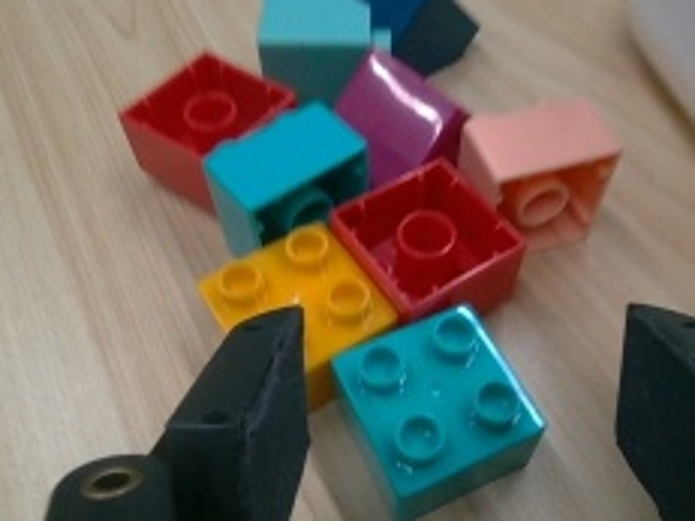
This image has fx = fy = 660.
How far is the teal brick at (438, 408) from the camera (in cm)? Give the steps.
Real size ≈ 3.4 cm
Edge pixels: (399, 328), (476, 485)
Size in pixels = √((476 - 399)² + (485 - 328)²) = 175 px
Distance from the camera = focal length · real size / size in pixels = 660 · 3.4 / 175 = 12.8 cm
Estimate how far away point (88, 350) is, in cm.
14.8
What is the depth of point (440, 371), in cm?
12.6
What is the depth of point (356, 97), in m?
0.165
